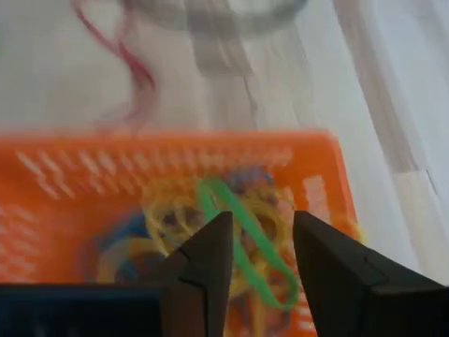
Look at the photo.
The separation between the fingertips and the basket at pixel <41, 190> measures 11 cm.
